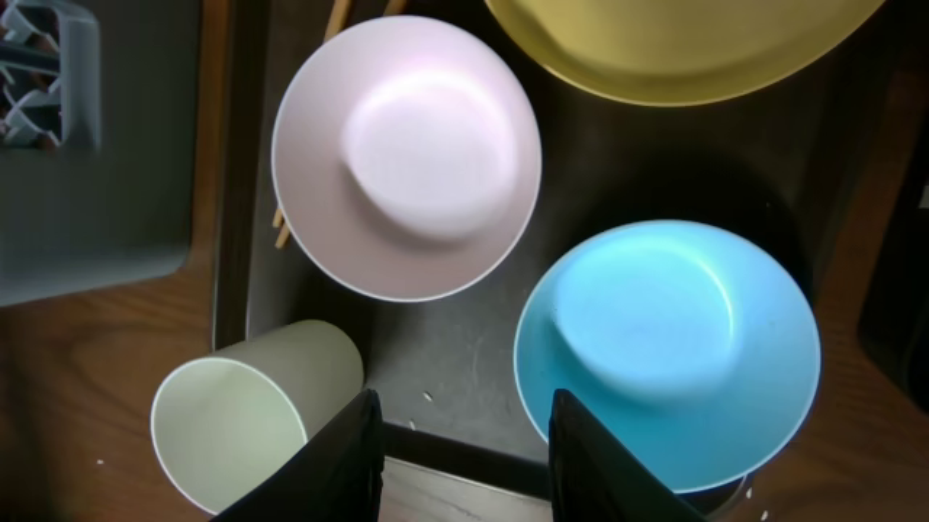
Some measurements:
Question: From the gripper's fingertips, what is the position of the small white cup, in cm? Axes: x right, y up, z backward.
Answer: [-10.4, -3.5, -13.7]

